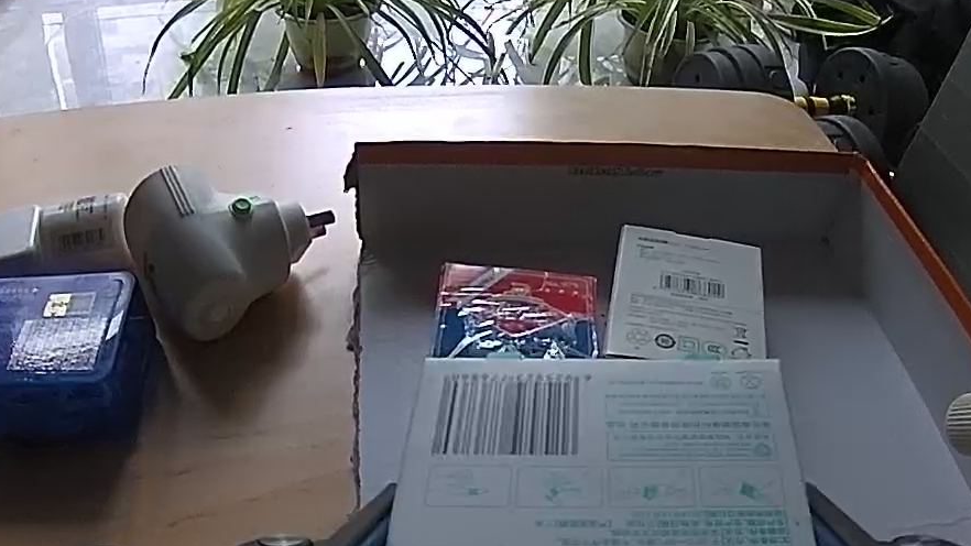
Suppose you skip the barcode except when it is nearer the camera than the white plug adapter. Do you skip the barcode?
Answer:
no
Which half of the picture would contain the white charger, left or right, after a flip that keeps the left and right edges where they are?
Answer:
left
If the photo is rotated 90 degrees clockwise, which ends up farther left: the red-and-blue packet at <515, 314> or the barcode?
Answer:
the barcode
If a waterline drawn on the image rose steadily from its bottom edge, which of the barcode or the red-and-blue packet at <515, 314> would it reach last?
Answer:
the red-and-blue packet
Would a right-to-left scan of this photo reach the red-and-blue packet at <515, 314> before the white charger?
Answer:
yes
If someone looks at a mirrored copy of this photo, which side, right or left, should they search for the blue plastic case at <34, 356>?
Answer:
right
